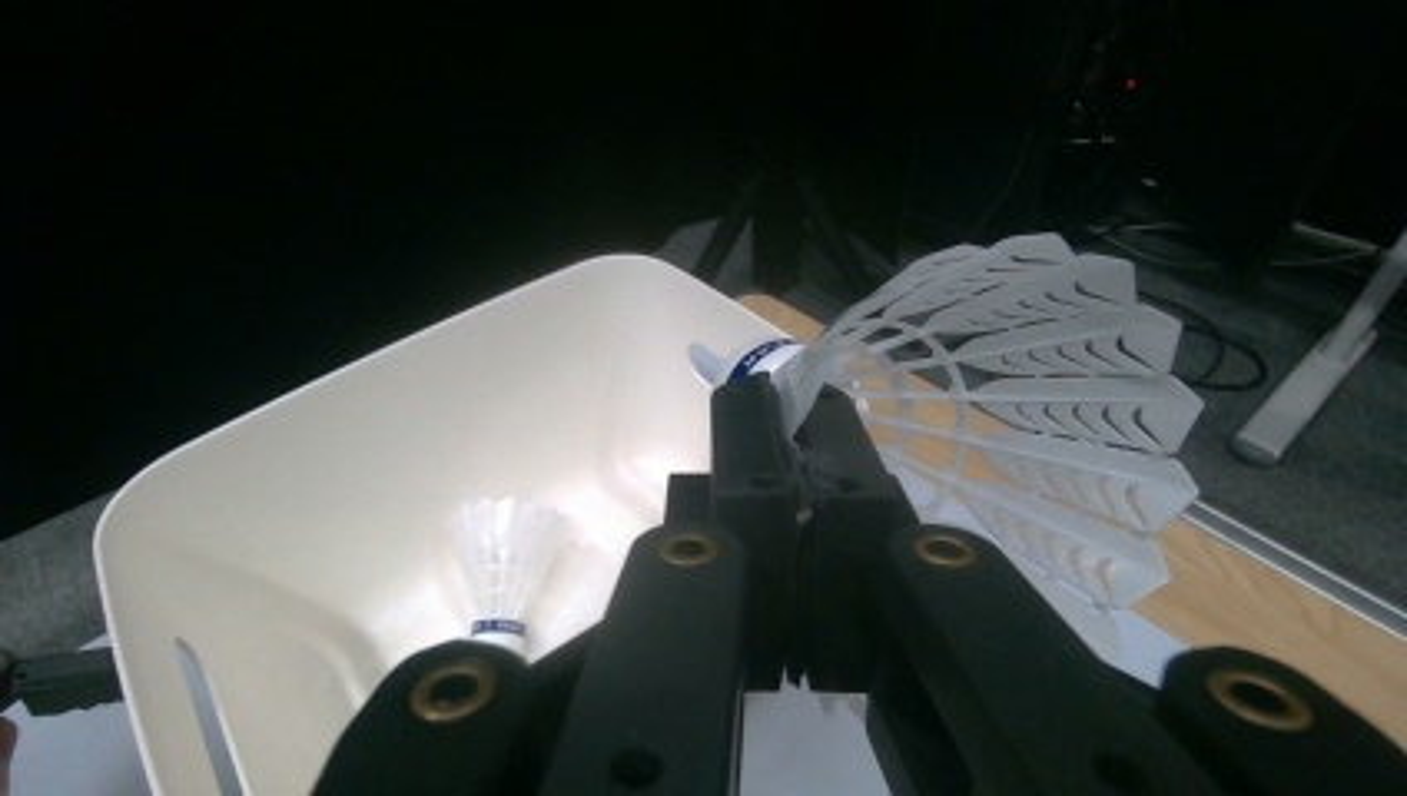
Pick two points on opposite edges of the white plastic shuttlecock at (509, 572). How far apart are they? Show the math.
Real size: about 4.8 cm
Opposite edges: (456, 552), (543, 585)
Apparent size = sqrt((543 - 456)^2 + (585 - 552)^2) = 93 px
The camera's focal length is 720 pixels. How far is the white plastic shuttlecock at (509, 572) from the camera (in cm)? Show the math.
Depth = focal length * real size / apparent size = 720 * 4.8 / 93 = 37.2 cm
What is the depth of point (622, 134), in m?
1.392
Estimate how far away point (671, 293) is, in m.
0.364
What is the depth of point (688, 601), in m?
0.067
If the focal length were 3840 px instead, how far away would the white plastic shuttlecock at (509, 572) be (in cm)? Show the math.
Depth = focal length * real size / apparent size = 3840 * 4.8 / 93 = 198.2 cm
